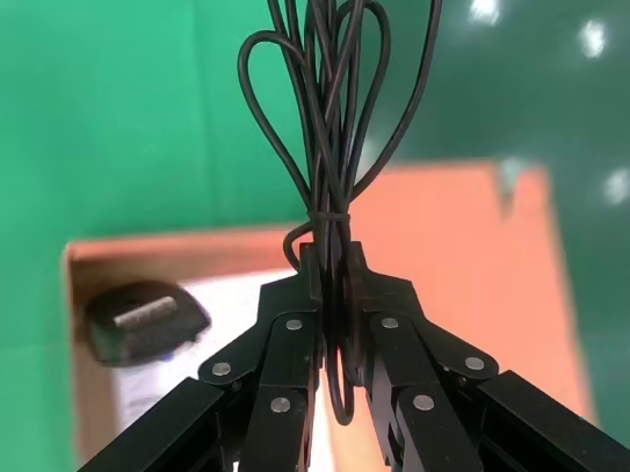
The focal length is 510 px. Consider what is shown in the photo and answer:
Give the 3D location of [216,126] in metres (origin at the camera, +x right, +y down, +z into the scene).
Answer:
(-0.085, -0.094, 0.437)

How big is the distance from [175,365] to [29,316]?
0.347 feet

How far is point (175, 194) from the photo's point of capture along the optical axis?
1.331 feet

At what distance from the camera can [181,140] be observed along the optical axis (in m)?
0.418

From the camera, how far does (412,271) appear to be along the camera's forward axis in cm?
45.1

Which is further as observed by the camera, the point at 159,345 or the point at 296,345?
the point at 159,345

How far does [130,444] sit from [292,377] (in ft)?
0.102

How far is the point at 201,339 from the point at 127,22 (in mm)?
268

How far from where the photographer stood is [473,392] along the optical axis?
97mm

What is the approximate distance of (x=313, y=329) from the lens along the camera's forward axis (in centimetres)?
11.3

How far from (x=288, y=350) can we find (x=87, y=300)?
0.979 feet

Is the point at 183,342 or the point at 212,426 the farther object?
the point at 183,342

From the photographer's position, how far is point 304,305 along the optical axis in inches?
4.84

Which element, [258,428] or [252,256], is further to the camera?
[252,256]

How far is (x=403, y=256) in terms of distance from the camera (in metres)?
0.449

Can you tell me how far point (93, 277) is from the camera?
356mm

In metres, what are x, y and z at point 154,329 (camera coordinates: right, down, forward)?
(-0.115, 0.068, 0.357)

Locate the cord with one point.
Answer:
(330, 123)
